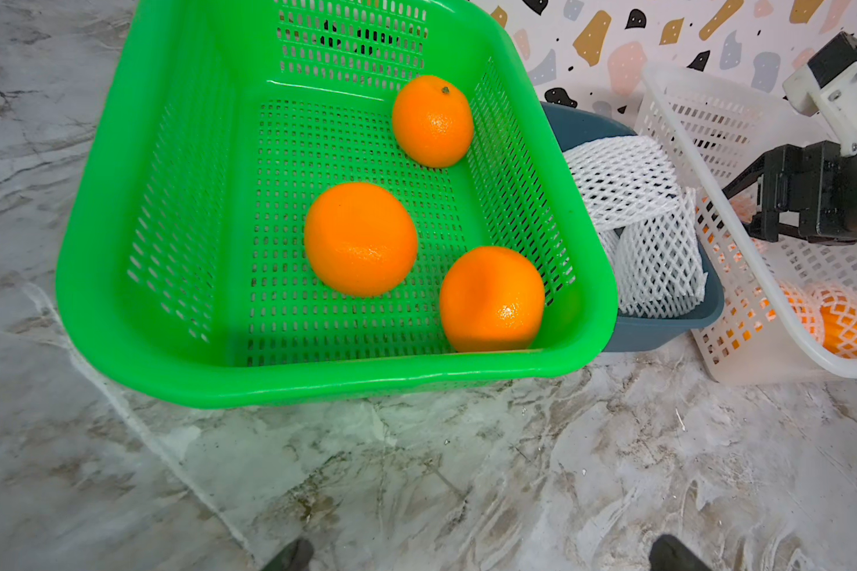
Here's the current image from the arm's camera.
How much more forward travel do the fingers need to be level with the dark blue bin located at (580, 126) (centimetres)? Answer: 37.6cm
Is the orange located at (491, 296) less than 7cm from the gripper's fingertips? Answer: No
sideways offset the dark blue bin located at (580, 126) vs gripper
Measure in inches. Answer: Right 4.0in
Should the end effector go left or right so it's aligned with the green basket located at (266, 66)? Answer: Left
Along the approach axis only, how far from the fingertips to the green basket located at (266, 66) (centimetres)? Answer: 35.0cm
